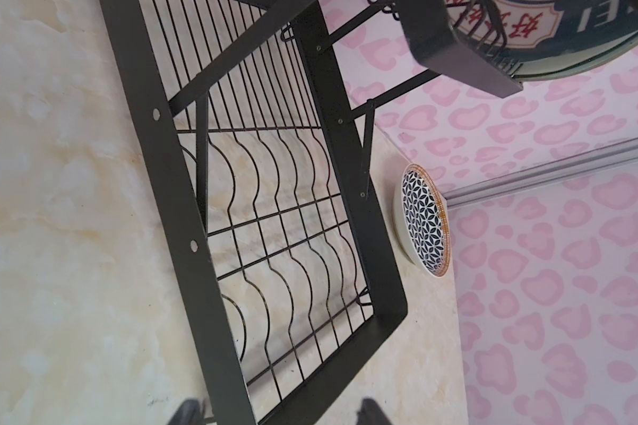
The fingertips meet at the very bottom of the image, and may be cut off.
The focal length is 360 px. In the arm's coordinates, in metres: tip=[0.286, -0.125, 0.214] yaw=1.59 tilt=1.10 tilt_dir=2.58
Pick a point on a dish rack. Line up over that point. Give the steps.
Dish rack: at (256, 153)
Spot straight below the gripper: (44, 388)
Gap right in the picture: about 0.159 m
Gap up in the picture: about 0.220 m
Picture right, in the arm's axes = (cos(yaw), sin(yaw)) = (cos(1.59), sin(1.59)) = (-0.019, 1.000)
Picture up, in the arm's axes = (-sin(yaw), cos(yaw)) = (-1.000, -0.019)
Move = gap right * picture right + gap up * picture up = 0.159 * (-0.019, 1.000) + 0.220 * (-1.000, -0.019) = (-0.223, 0.155) m
Target = tip + move = (0.286, -0.125) + (-0.223, 0.155) = (0.063, 0.030) m
Distance to move = sqrt((-0.223)^2 + 0.155^2) = 0.272 m
Lined up to begin with (within 0.02 m)? 0.272 >= 0.02, so no
